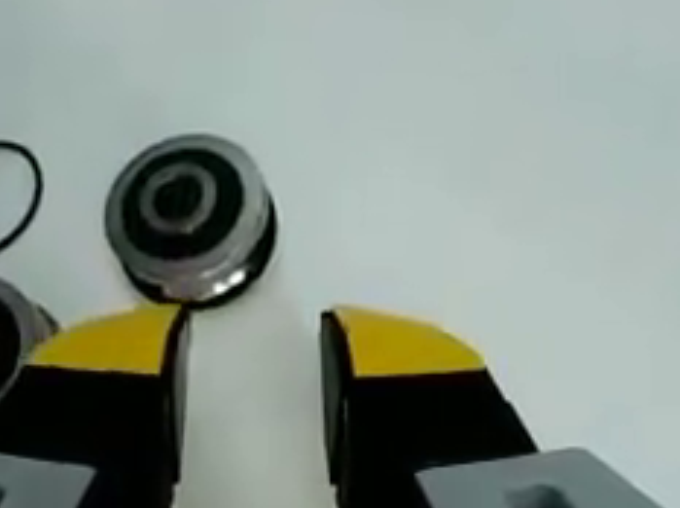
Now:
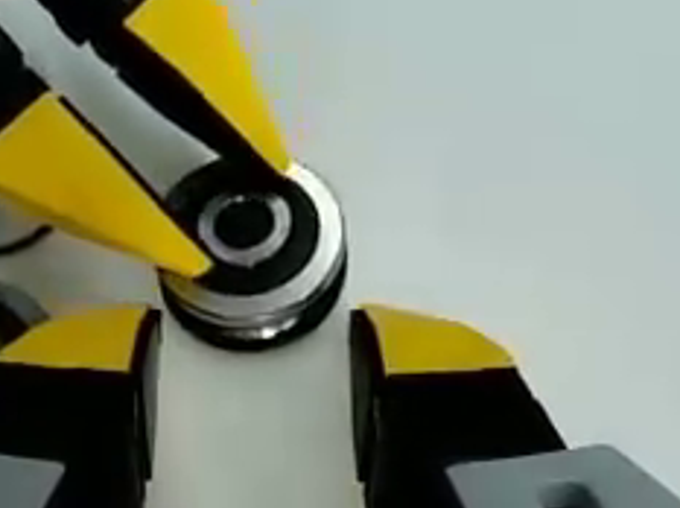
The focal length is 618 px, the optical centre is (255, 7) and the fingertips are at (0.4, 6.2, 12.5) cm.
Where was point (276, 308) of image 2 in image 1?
[211, 271]
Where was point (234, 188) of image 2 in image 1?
[170, 165]
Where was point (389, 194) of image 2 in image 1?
[320, 167]
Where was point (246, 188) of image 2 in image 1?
[179, 163]
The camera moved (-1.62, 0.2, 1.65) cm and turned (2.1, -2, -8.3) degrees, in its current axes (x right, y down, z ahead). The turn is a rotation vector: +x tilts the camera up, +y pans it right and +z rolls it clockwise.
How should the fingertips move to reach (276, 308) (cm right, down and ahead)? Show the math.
In image 1: (211, 271)
Lens distortion: too large to triangulate
Estimated depth ≈ 11.1 cm
Right of the camera ≈ 0.4 cm
Down from the camera ≈ 5.9 cm
From the fingertips = (right, down, depth) - fingertips = (0.4, 5.9, 11.1) - (0.4, 6.2, 12.5) = (0.0, -0.3, -1.4) cm
Between the fingers? yes
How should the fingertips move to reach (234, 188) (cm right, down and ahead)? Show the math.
In image 1: (170, 165)
Lens distortion: small
Corrected for the turn = (170, 165) rotated by (-2.1, 2, 8.3) degrees = (167, 176)
Disparity in x = 167 - 234 = -67 px
Pixels from centre = 167 - 255 = -88 px
Depth = (focal length · move right - pixels from centre · move ahead) / disparity = (618 · (-1.62) - (-88) · 1.65) / (-67) = (-1001.16 - (-145.2)) / (-67) = -855.96 / (-67) = 12.8 cm
Right of the camera = (x - centre x) · depth / focal length = (234 - 255) · 12.8 / 618 = -0.4 cm
Down from the camera = (y - centre y) · depth / focal length = (188 - 7) · 12.8 / 618 = 3.7 cm
From the fingertips = (right, down, depth) - fingertips = (-0.4, 3.7, 12.8) - (0.4, 6.2, 12.5) = (-0.8, -2.5, 0.3) cm
Between the fingers? no
